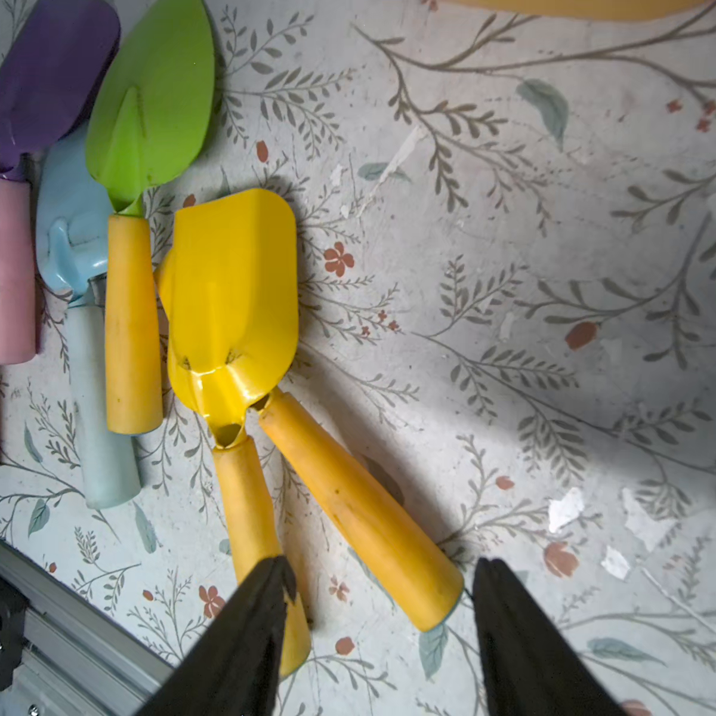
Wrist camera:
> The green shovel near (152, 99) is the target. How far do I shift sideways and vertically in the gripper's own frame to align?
10.9 cm left and 10.2 cm up
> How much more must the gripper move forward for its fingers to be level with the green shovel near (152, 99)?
roughly 15.0 cm
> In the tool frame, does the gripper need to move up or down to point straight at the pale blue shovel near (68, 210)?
up
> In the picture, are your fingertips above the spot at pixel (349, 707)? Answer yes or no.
yes
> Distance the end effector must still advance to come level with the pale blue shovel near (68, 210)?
roughly 16.4 cm
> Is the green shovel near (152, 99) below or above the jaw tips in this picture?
above
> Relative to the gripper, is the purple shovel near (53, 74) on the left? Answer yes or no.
yes
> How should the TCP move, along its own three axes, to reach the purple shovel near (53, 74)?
18.0 cm left, 11.6 cm up and 19.1 cm forward
